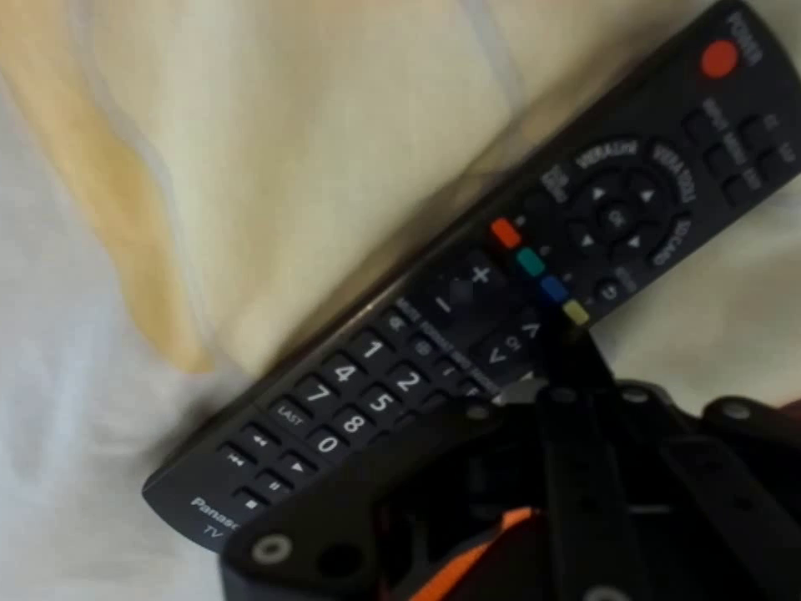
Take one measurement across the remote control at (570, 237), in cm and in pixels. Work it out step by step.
Actual size: about 21.1 cm
Edge pixels: (194, 540), (790, 62)
Size in pixels = sqrt((790 - 194)^2 + (540 - 62)^2) = 764 px
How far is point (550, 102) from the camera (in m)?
0.152
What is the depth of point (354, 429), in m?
0.176
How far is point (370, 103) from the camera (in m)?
0.148
